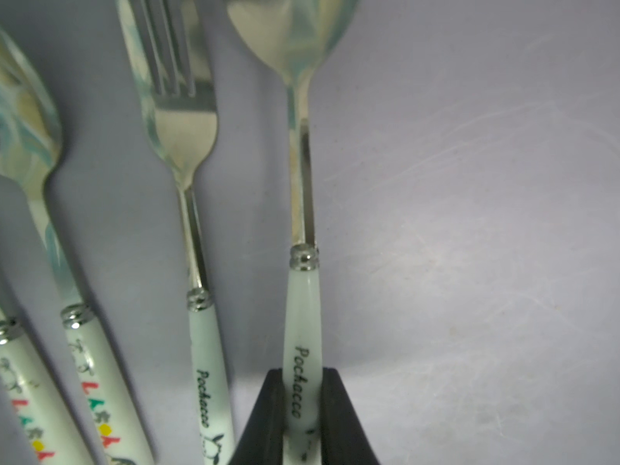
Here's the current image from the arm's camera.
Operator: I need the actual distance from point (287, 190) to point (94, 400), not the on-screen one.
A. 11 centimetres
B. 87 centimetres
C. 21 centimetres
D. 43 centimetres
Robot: A.
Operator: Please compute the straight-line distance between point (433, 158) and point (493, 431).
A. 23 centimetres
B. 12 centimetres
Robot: B.
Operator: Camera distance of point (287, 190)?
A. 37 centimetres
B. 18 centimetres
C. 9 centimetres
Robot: C.
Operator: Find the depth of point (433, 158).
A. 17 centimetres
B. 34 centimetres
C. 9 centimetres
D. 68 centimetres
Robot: C.
